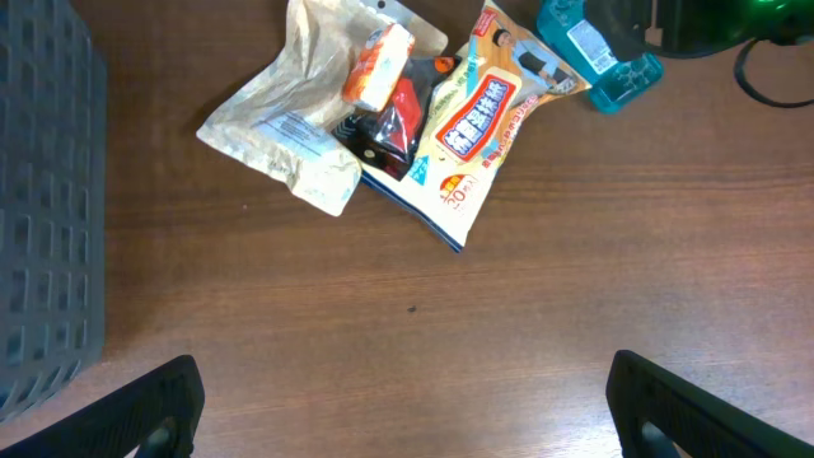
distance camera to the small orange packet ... 362 mm
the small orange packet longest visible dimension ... 80 mm
